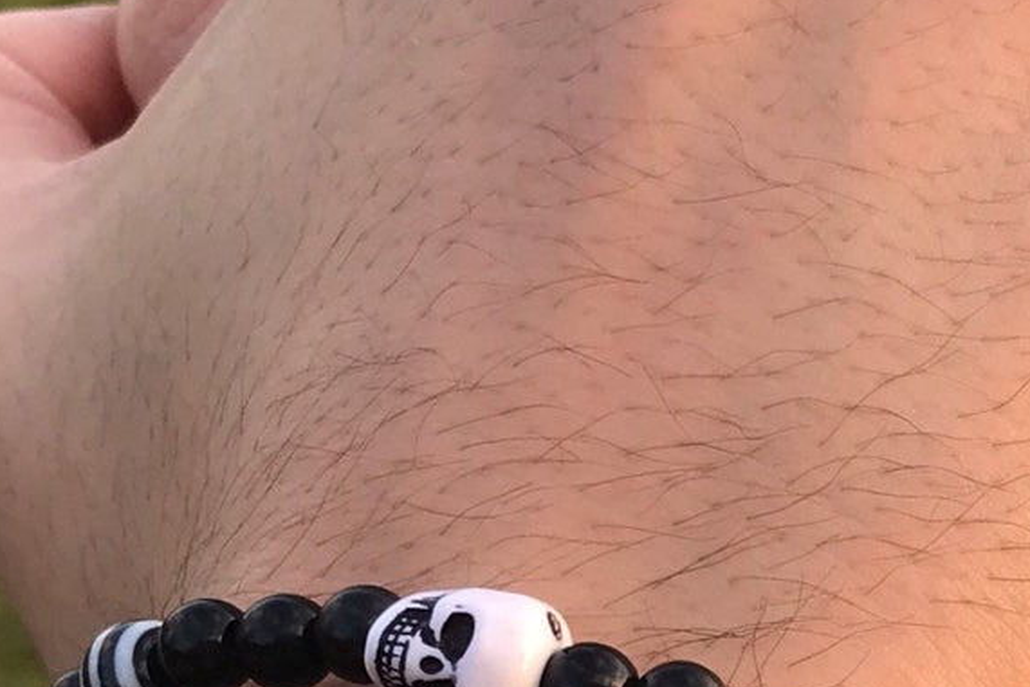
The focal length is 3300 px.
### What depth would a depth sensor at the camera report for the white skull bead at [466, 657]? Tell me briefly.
Estimated at 18.5 centimeters.

